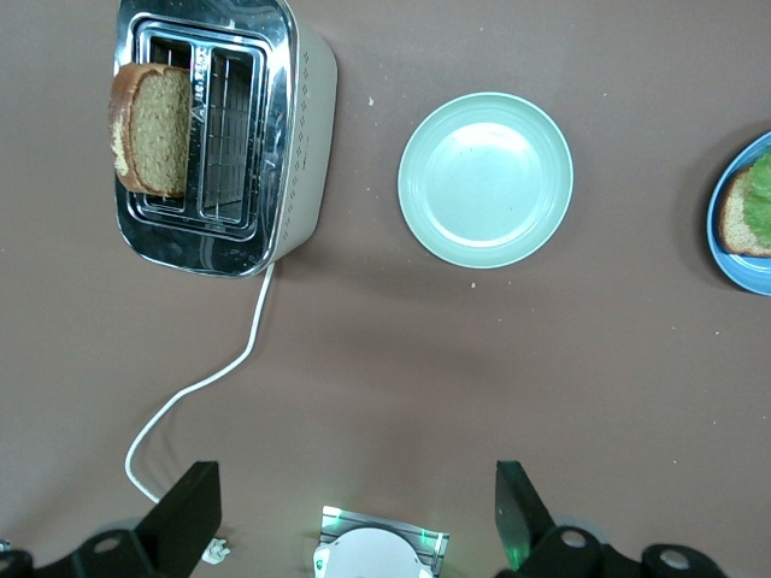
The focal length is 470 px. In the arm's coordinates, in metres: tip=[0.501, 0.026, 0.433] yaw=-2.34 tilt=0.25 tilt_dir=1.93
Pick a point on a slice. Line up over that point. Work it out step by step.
Slice: at (151, 93)
Going straight down, the gripper lands at: (417, 238)
Offset right in the image ≈ -0.198 m
Offset up in the image ≈ 0.152 m
Image right, in the arm's axes = (cos(yaw), sin(yaw)) = (cos(-2.34), sin(-2.34)) = (-0.696, -0.718)
Image up, in the arm's axes = (-sin(yaw), cos(yaw)) = (0.718, -0.696)
Move = offset right * image right + offset up * image up = -0.198 * (-0.696, -0.718) + 0.152 * (0.718, -0.696) = (0.247, 0.036) m
New position = tip + move = (0.501, 0.026) + (0.247, 0.036) = (0.748, 0.062) m
Length of the move = sqrt(0.247^2 + 0.036^2) = 0.250 m
Lined up before moving (within 0.02 m)? 0.250 >= 0.02, so no
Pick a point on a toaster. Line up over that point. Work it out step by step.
Toaster: at (263, 71)
Going straight down, the gripper lands at: (417, 238)
Offset right in the image ≈ -0.116 m
Offset up in the image ≈ 0.167 m
Image right, in the arm's axes = (cos(yaw), sin(yaw)) = (cos(-2.34), sin(-2.34)) = (-0.696, -0.718)
Image up, in the arm's axes = (-sin(yaw), cos(yaw)) = (0.718, -0.696)
Move = offset right * image right + offset up * image up = -0.116 * (-0.696, -0.718) + 0.167 * (0.718, -0.696) = (0.201, -0.033) m
New position = tip + move = (0.501, 0.026) + (0.201, -0.033) = (0.702, -0.007) m
Length of the move = sqrt(0.201^2 + (-0.033)^2) = 0.204 m
Lined up before moving (within 0.02 m)? 0.204 >= 0.02, so no
